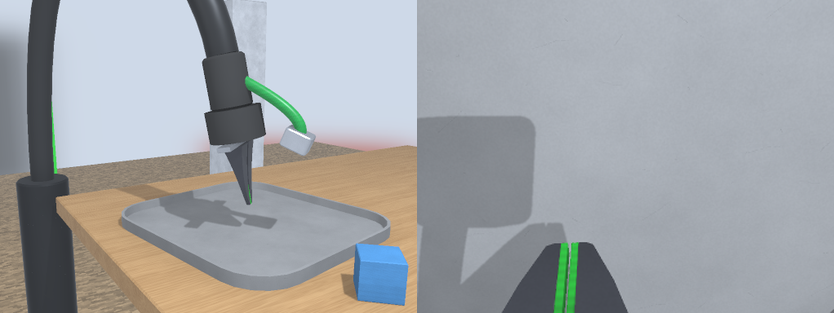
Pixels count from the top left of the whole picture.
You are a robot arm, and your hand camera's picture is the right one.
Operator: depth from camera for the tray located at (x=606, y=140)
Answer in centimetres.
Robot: 12.1
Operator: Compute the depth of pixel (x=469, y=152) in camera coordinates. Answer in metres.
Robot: 0.121
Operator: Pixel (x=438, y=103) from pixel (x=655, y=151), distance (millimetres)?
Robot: 73
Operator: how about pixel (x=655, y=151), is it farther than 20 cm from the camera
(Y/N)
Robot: N
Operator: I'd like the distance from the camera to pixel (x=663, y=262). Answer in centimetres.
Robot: 14.1
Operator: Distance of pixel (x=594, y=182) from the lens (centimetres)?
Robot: 12.7
